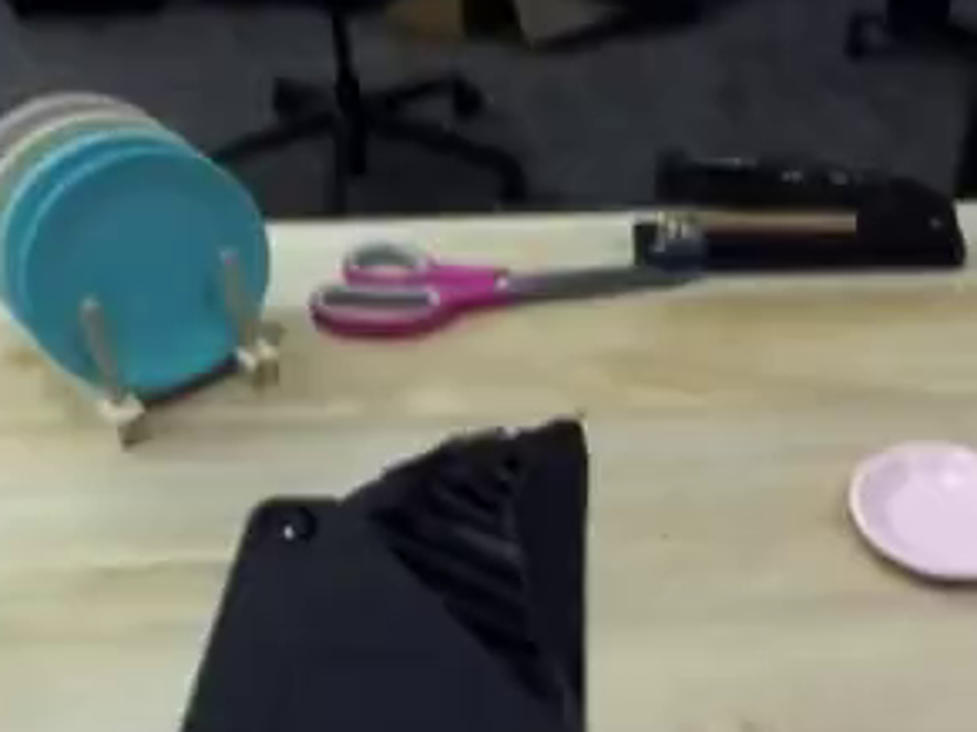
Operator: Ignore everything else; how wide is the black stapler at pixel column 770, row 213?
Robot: 2.3 inches
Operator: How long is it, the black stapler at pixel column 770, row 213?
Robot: 6.4 inches
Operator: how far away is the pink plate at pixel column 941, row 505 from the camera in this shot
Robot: 20.8 inches
